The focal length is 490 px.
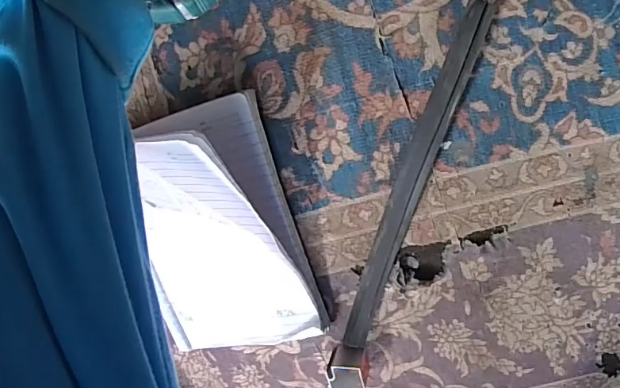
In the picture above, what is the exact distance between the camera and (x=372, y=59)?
0.305 m

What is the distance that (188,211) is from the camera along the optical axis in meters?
0.291

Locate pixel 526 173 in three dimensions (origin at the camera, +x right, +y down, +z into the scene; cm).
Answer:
(14.2, -1.4, 30.2)

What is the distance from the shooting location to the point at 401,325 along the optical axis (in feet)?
1.218

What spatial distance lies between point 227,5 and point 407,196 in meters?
0.183

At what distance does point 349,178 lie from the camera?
0.339 meters

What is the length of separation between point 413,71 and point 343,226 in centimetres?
12.1

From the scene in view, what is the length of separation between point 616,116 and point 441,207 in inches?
5.30

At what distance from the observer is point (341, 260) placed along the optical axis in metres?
0.364

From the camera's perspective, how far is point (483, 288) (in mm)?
340

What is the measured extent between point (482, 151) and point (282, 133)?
0.450 feet

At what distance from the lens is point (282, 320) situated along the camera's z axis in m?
0.384

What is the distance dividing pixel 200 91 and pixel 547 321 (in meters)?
0.314

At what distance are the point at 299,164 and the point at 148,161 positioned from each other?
11.3cm

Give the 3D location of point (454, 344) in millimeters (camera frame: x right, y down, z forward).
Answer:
(111, 120, 364)

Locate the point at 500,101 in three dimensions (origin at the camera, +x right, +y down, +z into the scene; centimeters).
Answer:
(11.7, -6.1, 29.0)

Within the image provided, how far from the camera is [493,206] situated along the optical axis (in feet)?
1.035

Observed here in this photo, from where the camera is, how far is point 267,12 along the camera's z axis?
314 mm
